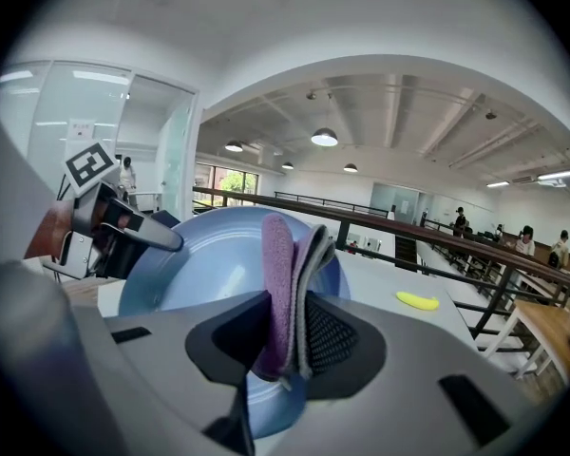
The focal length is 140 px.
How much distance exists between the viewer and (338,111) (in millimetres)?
3242

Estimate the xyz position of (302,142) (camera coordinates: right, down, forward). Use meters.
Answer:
(0.751, -3.731, 5.659)

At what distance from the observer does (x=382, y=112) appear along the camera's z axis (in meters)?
2.86

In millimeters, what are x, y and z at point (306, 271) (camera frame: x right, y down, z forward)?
(16, 34, 108)

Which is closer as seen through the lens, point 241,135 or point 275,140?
point 241,135

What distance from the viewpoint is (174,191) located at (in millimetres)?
1950

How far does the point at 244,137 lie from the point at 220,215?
6.30 meters

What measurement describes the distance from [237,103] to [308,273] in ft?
7.43

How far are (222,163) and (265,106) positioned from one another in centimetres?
269.8

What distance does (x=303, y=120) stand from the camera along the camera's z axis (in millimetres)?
4005

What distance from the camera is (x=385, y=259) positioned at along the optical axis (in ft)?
2.57

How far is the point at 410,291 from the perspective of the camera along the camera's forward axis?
45.5 centimetres

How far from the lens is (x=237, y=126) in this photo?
15.324 feet

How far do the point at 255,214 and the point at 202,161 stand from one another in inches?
226.92

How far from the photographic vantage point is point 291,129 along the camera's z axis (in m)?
4.72

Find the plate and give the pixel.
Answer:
[196, 256]

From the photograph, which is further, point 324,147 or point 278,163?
point 278,163

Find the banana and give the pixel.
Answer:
(417,300)

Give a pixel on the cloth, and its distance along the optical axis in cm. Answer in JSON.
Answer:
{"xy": [279, 256], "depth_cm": 11.2}

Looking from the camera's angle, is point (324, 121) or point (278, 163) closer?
point (324, 121)
